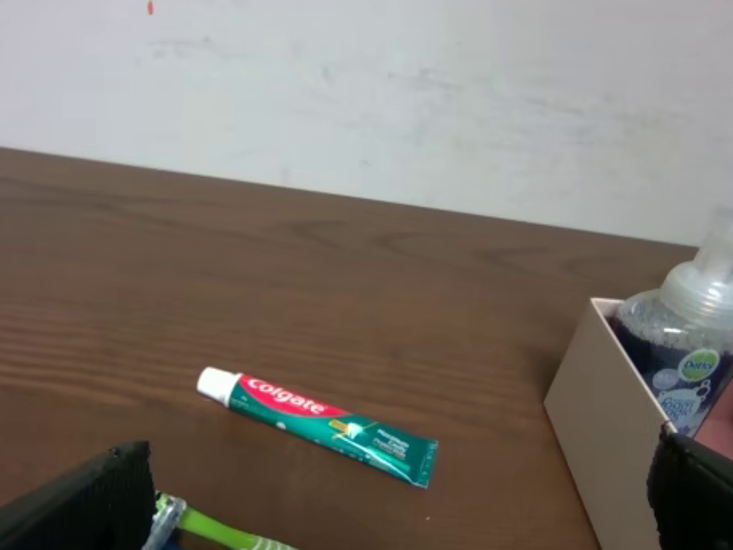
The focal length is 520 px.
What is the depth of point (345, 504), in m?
0.27
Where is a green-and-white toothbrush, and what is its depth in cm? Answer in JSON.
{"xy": [222, 534], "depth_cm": 23.6}
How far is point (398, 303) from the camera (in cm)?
44.1
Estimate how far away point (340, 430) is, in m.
0.29
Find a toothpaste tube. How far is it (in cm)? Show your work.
Pixel: (396, 452)
Endpoints: (197, 383), (432, 465)
Apparent span = sqrt((432 - 197)^2 + (465 - 383)^2) = 249 px
Real span: about 14.5 cm
Distance from the camera = focal length * real span / apparent span = 520 * 14.5 / 249 = 30.3 cm
